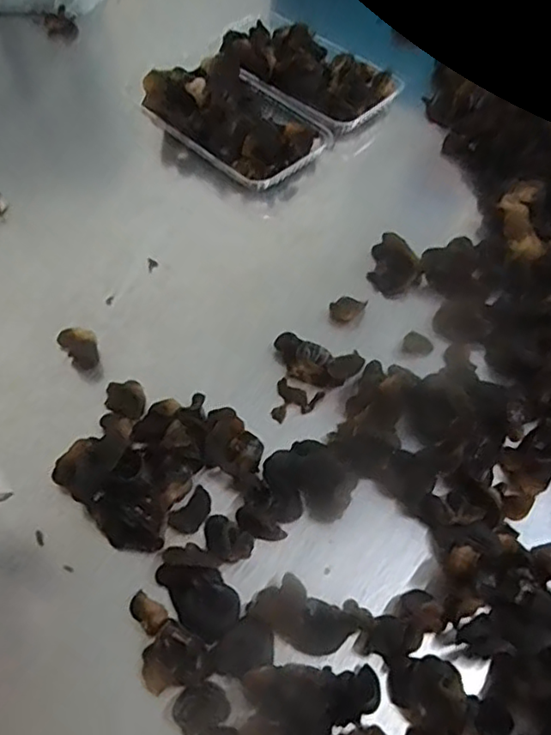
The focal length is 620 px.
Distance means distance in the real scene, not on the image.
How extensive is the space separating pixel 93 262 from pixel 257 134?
0.22 metres

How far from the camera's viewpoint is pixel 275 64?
0.73 meters

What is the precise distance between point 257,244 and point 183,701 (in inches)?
15.55

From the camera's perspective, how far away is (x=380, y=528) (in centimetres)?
45.1

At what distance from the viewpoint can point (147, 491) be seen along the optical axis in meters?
0.43

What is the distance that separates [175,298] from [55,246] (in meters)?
0.13

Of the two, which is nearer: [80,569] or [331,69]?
[80,569]

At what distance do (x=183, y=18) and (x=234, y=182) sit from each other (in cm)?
33.9

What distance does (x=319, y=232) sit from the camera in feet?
2.07

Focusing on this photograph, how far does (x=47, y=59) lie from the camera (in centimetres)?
84.3

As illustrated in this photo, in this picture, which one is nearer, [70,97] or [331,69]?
[331,69]

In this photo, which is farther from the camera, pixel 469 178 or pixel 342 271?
pixel 469 178

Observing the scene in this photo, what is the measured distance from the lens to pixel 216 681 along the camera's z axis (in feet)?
1.28

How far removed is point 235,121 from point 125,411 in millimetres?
348

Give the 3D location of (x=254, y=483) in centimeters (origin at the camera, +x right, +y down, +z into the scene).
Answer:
(-1.5, 8.4, 44.9)

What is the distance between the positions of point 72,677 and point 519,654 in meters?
0.28

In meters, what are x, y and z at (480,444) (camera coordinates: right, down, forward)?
(0.161, 0.061, 0.485)

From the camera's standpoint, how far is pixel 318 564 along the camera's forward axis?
1.426 ft

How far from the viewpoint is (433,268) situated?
57.5cm

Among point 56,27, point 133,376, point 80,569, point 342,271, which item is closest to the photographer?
point 80,569

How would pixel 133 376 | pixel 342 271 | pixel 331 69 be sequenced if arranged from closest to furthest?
1. pixel 133 376
2. pixel 342 271
3. pixel 331 69

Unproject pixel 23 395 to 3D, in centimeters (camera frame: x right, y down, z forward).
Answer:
(-20.0, 2.2, 49.4)

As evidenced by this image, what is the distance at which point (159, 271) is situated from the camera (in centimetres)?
57.9
